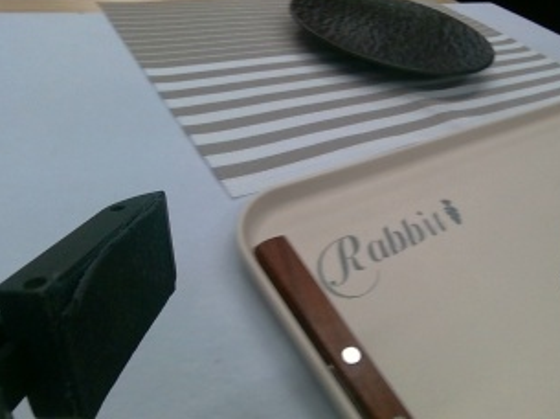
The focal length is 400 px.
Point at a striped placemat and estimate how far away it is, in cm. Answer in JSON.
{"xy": [285, 109], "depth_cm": 28.5}
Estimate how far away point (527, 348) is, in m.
0.17
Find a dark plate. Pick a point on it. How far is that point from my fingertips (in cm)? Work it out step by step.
Where the fingertips would meet: pixel (362, 205), depth ≈ 11.2 cm
Dark plate: pixel (382, 28), depth ≈ 42.6 cm
Forward = object depth − fingertip depth = 42.6 − 11.2 = 31.4 cm
Right of the fingertips ≈ 5.0 cm
Down from the fingertips ≈ -18.4 cm
Distance = √(forward² + right² + down²) = √(31.4² + 5.0² + (-18.4)²) = 36.7 cm
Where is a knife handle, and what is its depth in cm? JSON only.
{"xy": [377, 401], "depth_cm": 13.4}
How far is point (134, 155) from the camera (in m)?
0.22
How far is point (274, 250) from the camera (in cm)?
17.0
